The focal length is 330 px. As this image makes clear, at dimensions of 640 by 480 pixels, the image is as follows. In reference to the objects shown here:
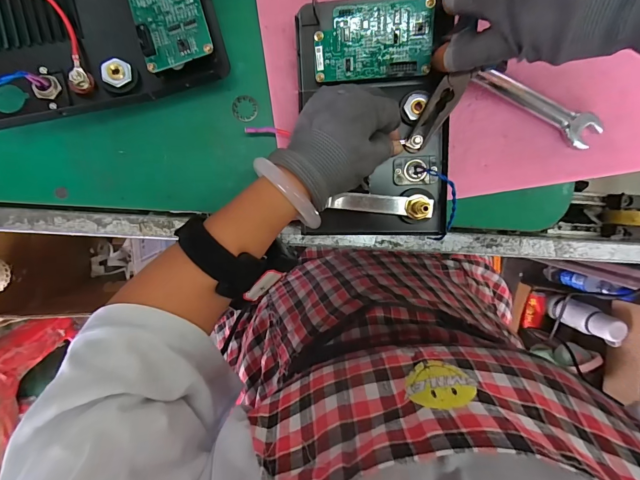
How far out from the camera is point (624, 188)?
47.6cm

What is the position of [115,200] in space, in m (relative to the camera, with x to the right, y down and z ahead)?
(-0.193, -0.037, 0.299)

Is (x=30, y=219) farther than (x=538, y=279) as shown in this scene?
No

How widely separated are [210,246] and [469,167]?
0.845 ft

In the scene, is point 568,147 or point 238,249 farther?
point 568,147

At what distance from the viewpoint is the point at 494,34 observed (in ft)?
0.743

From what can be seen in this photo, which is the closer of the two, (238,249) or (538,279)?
(238,249)

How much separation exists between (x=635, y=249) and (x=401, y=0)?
357 millimetres

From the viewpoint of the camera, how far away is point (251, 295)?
0.292 meters

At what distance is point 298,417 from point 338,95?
21.5cm

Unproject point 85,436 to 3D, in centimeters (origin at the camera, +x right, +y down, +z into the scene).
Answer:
(-12.7, 10.6, 17.6)

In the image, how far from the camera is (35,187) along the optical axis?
28.6 cm

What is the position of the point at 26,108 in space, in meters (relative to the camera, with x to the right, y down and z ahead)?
(-0.234, -0.105, 0.246)

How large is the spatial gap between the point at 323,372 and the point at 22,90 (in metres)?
0.316

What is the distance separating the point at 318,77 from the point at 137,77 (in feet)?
0.498

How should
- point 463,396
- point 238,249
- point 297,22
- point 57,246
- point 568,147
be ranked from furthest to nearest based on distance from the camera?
point 57,246 > point 568,147 > point 297,22 > point 238,249 > point 463,396

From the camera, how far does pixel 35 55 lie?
0.249 m

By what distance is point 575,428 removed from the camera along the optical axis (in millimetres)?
177

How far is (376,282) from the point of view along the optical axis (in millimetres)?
356

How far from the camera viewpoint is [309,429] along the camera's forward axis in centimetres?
19.3

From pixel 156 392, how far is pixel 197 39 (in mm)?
258

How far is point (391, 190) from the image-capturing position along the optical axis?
30.8 cm

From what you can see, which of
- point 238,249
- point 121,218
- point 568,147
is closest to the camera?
point 238,249
